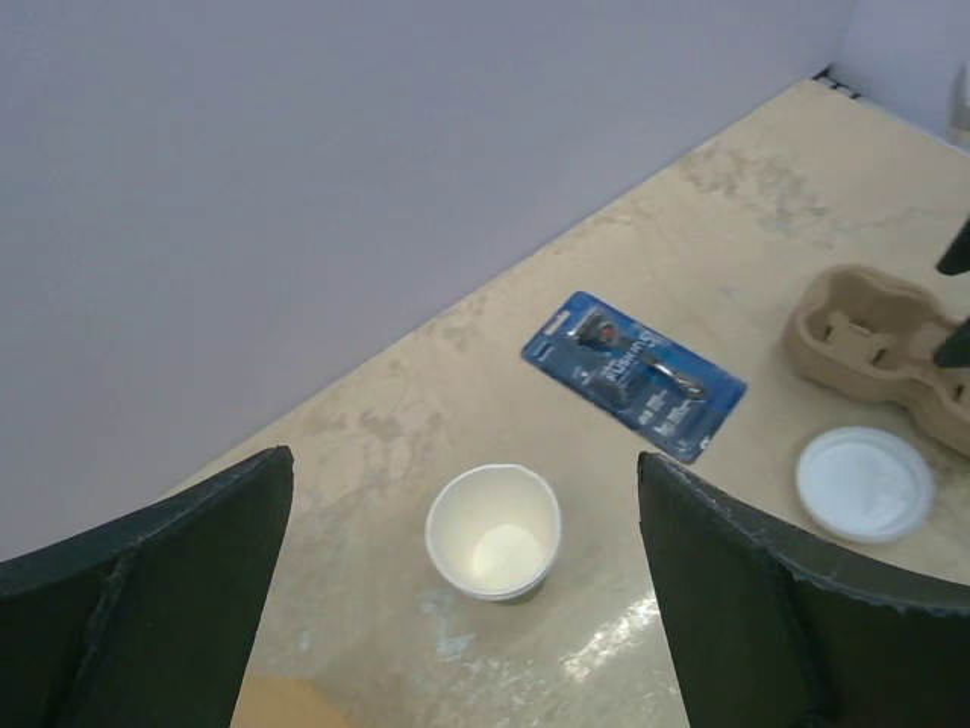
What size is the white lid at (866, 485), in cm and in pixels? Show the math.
True span ≈ 9.4 cm
Endpoints: (866, 428), (866, 542)
Apparent span = 542 - 428 = 114 px
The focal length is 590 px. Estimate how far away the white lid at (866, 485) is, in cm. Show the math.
Distance = focal length · true span / apparent span = 590 · 9.4 / 114 = 48.6 cm
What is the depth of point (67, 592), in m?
0.07
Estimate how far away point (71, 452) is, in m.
0.48
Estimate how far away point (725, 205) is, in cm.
67.1
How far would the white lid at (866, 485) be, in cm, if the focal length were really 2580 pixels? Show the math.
Distance = focal length · true span / apparent span = 2580 · 9.4 / 114 = 212.7 cm
